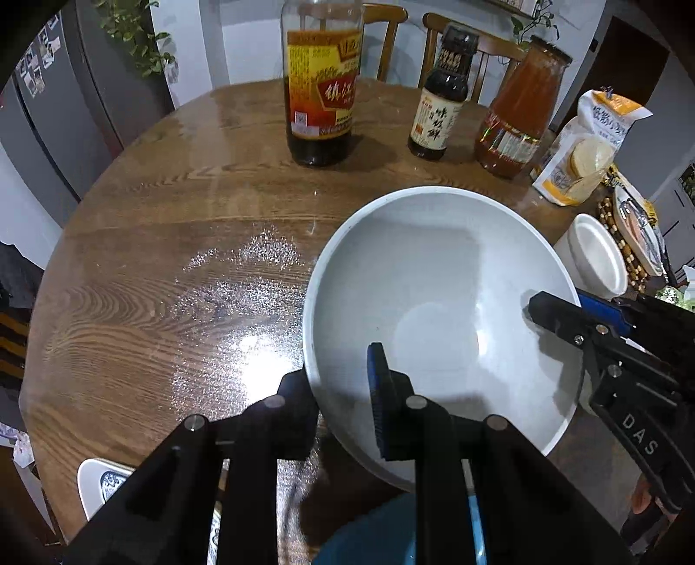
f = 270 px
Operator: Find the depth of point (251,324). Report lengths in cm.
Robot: around 17.2 cm
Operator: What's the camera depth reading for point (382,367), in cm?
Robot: around 9.8 cm
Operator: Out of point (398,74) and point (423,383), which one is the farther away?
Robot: point (398,74)
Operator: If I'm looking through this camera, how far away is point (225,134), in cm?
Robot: around 26.9 cm
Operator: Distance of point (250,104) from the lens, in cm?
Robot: around 30.7 cm
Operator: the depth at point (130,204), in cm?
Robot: around 21.3 cm
